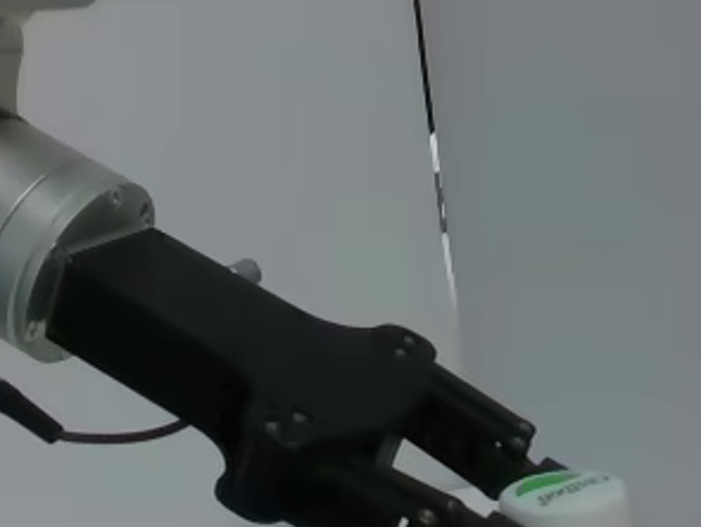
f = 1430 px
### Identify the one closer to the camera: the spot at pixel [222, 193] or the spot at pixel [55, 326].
spot at pixel [55, 326]

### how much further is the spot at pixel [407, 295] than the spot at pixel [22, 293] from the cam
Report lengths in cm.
61.8

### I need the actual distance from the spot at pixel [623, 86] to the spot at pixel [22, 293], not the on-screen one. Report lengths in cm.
50.4

